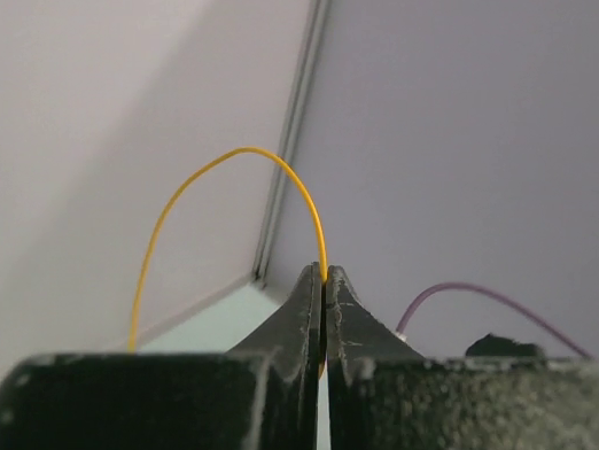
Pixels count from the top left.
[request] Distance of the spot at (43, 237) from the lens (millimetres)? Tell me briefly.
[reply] The depth of the spot at (43, 237) is 633 mm.
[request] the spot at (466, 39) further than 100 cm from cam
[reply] No.
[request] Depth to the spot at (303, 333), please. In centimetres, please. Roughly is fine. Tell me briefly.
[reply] In this image, the depth of the spot at (303, 333) is roughly 9 cm.
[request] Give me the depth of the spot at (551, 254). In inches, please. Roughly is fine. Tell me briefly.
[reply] The range from the camera to the spot at (551, 254) is 28 in.
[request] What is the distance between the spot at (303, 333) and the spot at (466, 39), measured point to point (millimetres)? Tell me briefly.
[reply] The distance from the spot at (303, 333) to the spot at (466, 39) is 745 mm.
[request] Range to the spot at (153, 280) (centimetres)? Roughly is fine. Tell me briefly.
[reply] The distance between the lens and the spot at (153, 280) is 86 cm.
